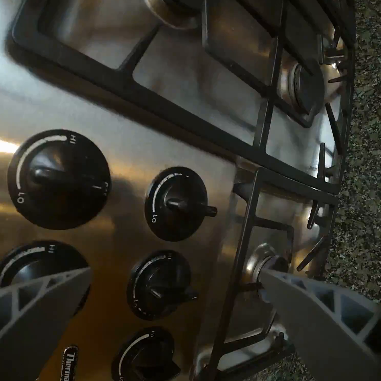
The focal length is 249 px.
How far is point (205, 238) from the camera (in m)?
0.26
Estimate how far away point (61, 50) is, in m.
0.14
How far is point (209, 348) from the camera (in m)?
0.28
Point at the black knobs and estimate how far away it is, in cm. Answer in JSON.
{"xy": [57, 180], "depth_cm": 14.2}
